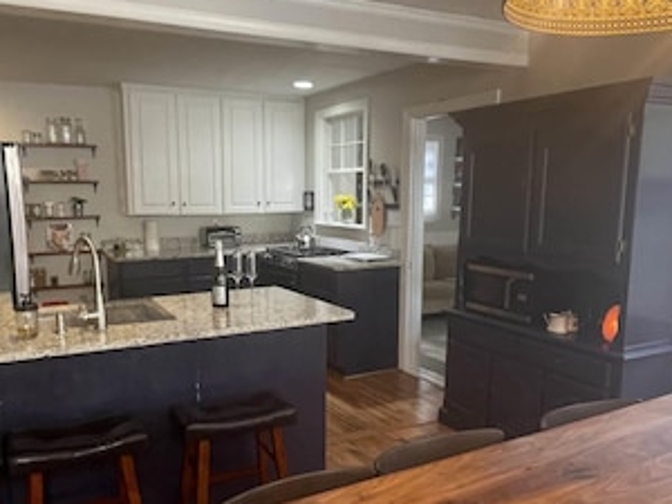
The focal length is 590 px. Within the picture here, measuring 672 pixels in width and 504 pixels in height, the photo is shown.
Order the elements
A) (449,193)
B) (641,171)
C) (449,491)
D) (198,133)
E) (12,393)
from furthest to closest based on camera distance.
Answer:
(449,193) > (198,133) > (641,171) > (12,393) > (449,491)

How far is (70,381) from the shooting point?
212cm

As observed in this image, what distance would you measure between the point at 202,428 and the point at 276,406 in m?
0.31

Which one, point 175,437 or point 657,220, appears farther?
point 657,220

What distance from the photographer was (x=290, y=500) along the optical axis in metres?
1.28

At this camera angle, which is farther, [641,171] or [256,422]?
[641,171]

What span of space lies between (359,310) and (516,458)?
9.83ft

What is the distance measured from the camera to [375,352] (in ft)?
15.1

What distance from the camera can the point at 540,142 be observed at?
3063 mm

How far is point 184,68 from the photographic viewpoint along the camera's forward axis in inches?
177

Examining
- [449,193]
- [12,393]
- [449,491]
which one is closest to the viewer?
[449,491]

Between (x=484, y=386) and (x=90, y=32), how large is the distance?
10.1 ft

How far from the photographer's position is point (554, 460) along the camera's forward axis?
147 centimetres

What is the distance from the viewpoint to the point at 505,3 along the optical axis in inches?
49.8

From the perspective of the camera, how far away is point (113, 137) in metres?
5.36

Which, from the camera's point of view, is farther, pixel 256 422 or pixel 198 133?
pixel 198 133

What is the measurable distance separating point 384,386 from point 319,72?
2.46 meters

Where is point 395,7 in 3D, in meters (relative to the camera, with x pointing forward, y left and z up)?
(3.24, -0.29, 1.27)

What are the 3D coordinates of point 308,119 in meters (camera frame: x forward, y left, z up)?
(5.92, 0.31, 1.28)

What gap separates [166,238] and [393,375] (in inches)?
106

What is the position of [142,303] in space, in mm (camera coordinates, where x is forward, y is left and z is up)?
(2757, 948, -257)

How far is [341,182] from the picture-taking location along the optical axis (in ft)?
18.4

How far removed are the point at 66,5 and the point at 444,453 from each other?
224 centimetres
